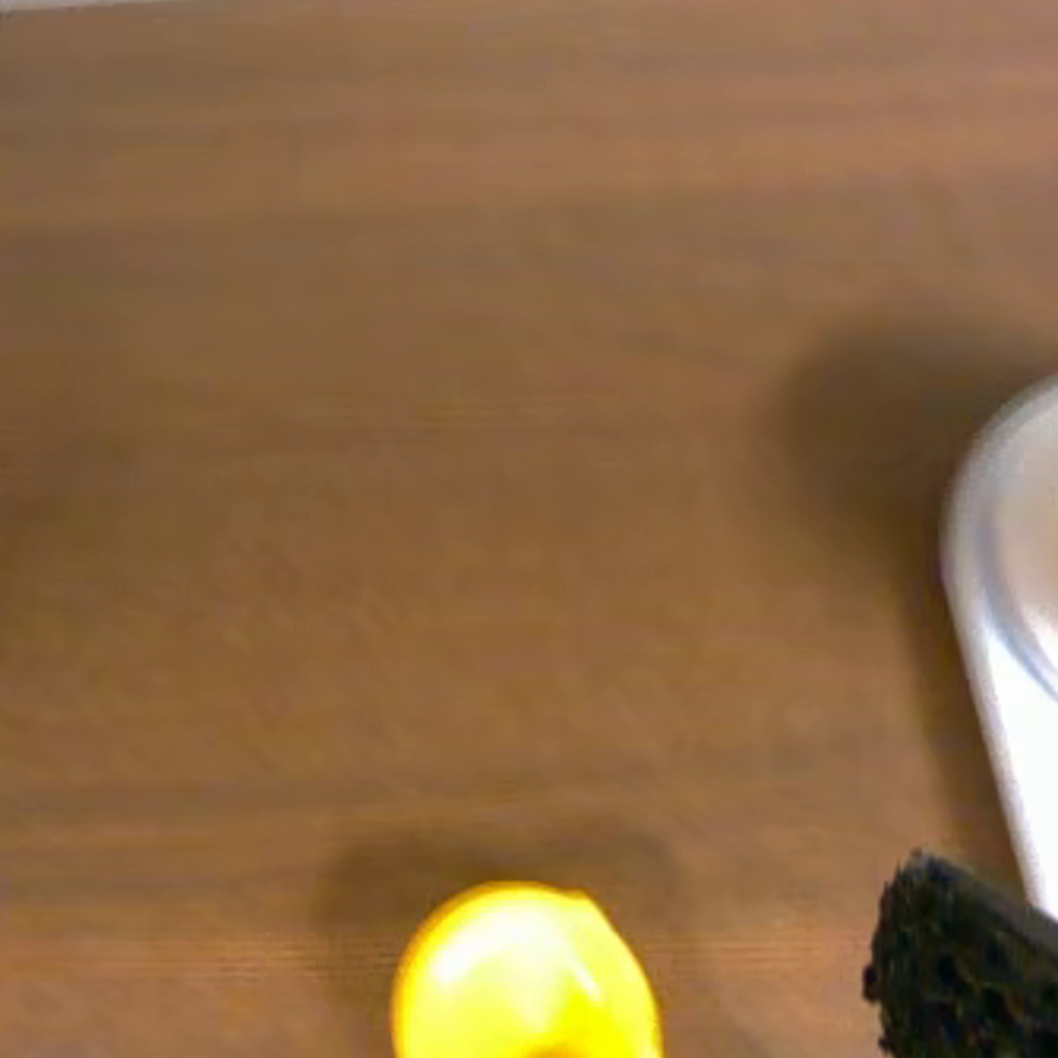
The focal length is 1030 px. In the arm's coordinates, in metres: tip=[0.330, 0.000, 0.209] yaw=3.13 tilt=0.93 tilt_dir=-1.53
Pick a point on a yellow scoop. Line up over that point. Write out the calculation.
Yellow scoop: pixel (525, 1002)
Spot straight below the gripper: (466, 1004)
Error right in the image ≈ 0.016 m
Error up in the image ≈ 0.001 m
Image right, in the arm's axes = (cos(yaw), sin(yaw)) = (cos(3.13), sin(3.13)) = (-1.000, 0.012)
Image up, in the arm's axes = (-sin(yaw), cos(yaw)) = (-0.012, -1.000)
Move = error right × image right + error up × image up = 0.016 × (-1.000, 0.012) + 0.001 × (-0.012, -1.000) = (-0.016, -0.001) m
Target = tip + move = (0.330, 0.000) + (-0.016, -0.001) = (0.314, -0.001) m
Distance to move = √((-0.016)² + (-0.001)²) = 0.016 m
Lined up already (within 0.02 m)? 0.016 < 0.02, so yes
